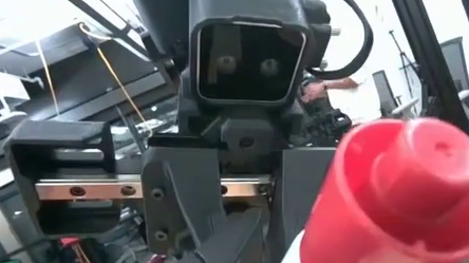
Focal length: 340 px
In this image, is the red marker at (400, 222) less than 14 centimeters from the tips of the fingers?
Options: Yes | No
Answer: Yes
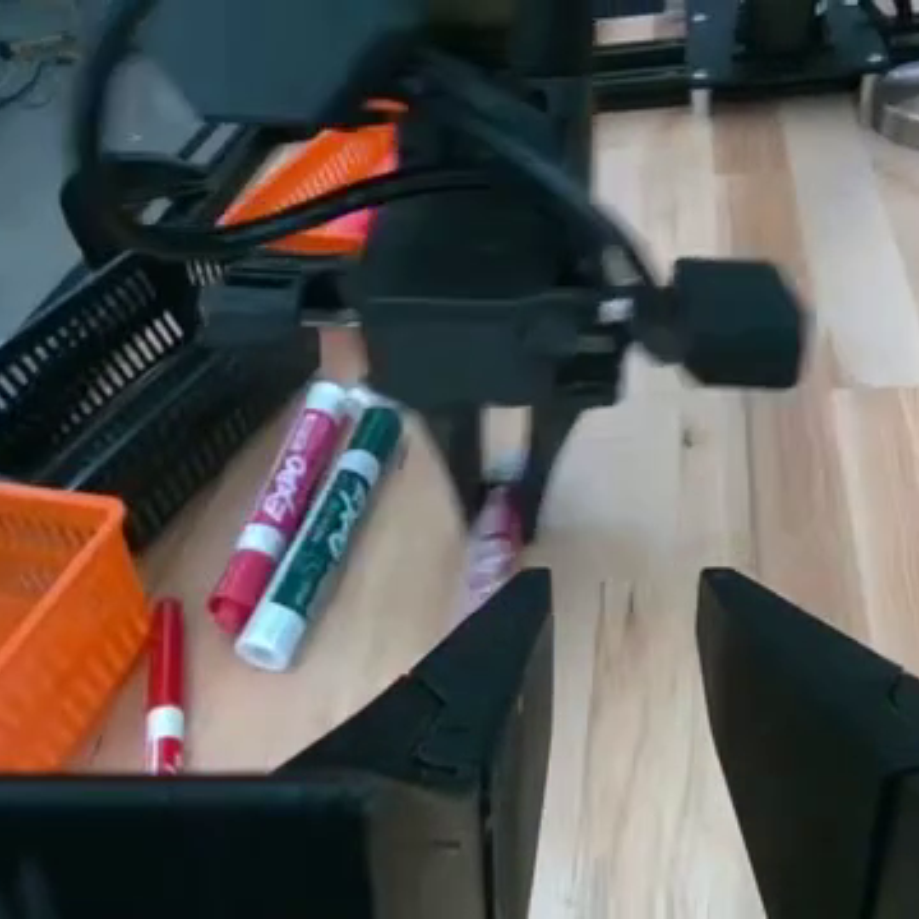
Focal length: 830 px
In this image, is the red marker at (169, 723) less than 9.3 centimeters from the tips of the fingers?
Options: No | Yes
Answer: No
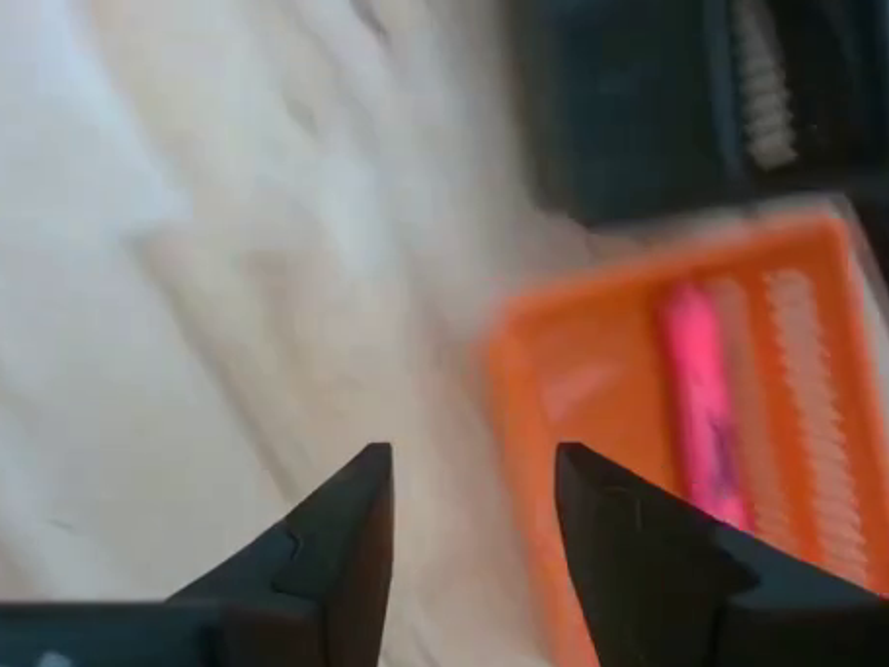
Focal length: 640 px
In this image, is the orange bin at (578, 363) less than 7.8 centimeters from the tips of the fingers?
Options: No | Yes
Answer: No
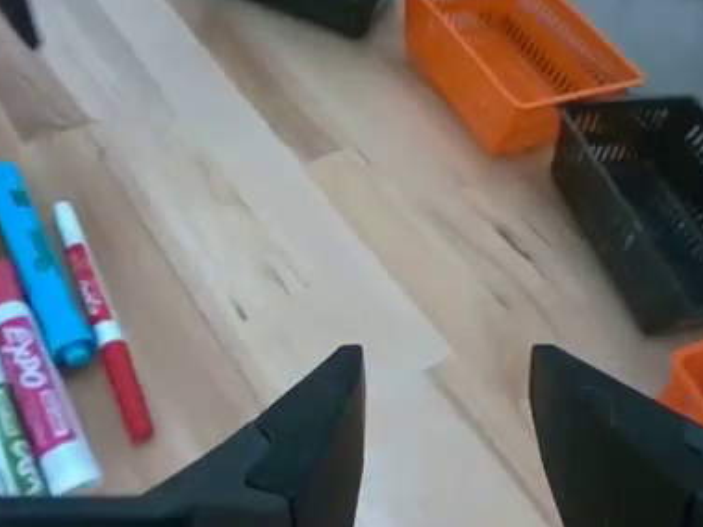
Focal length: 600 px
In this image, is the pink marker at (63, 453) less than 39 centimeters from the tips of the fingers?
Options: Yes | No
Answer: Yes
